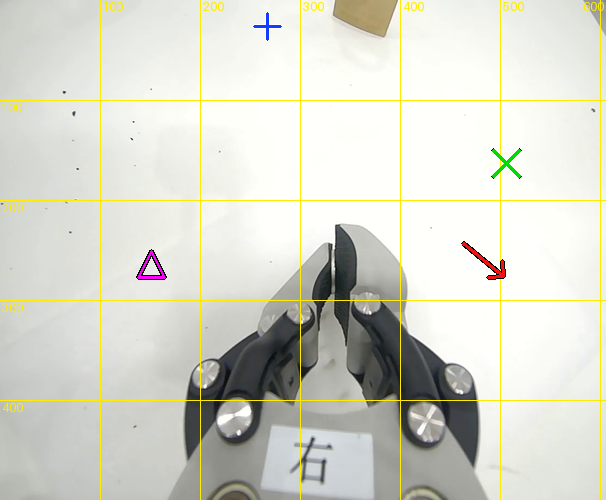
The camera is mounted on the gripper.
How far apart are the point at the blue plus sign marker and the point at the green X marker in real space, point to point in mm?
201 mm

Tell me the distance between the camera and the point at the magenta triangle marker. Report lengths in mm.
145 mm

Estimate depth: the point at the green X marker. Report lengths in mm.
166 mm

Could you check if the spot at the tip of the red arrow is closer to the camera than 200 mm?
yes

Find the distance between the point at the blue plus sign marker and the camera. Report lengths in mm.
181 mm

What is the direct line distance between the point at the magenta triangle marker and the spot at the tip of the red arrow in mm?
209 mm

